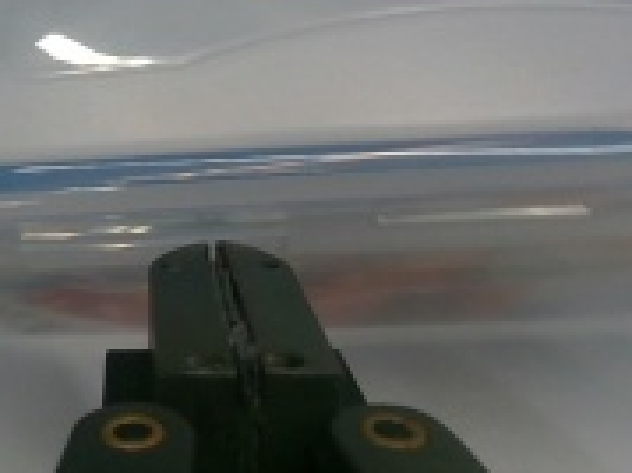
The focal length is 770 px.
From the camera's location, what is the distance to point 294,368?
8.0 cm

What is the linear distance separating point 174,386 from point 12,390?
101 mm

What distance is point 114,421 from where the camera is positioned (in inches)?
2.77

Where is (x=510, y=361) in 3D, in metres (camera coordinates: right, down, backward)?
(0.041, 0.028, -0.182)

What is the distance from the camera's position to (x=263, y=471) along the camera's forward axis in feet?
0.256

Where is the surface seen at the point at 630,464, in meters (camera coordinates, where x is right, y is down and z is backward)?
(0.063, 0.047, -0.173)

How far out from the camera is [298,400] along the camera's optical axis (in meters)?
0.079

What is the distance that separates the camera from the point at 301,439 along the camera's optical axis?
0.258 feet

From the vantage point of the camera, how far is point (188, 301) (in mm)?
93

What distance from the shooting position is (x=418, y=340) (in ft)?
0.599

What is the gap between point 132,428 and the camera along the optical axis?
0.232 feet
